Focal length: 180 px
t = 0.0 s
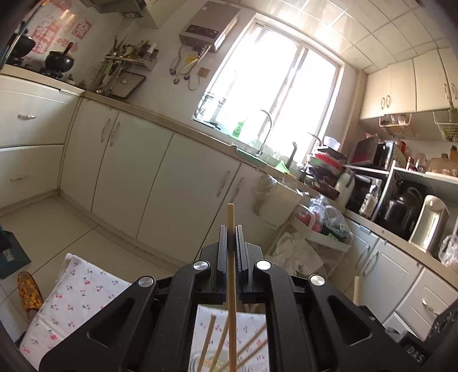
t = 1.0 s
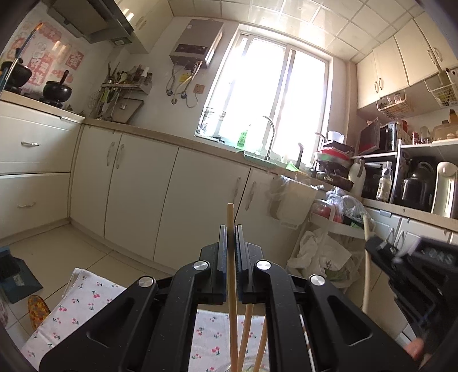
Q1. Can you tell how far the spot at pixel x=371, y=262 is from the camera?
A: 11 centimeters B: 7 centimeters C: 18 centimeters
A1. A

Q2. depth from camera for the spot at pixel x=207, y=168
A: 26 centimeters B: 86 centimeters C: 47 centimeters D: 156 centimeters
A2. B

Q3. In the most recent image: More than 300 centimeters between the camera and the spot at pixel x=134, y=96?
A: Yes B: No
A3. B

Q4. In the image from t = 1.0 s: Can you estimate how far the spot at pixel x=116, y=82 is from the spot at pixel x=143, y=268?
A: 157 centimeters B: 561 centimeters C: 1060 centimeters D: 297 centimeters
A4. A

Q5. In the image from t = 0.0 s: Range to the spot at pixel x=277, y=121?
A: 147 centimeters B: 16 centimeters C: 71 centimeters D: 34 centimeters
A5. A

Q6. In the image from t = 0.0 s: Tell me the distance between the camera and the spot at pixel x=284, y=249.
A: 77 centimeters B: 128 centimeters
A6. A

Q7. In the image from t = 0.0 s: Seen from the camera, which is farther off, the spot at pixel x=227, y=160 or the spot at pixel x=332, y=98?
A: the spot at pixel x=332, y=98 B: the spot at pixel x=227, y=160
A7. A

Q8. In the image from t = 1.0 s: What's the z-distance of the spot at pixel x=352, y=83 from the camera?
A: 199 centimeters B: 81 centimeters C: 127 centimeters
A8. C

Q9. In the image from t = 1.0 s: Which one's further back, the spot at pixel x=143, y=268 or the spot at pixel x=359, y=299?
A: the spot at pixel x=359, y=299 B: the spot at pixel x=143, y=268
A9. B

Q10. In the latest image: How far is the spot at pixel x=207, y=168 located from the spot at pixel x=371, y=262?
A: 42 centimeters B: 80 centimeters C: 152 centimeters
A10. B

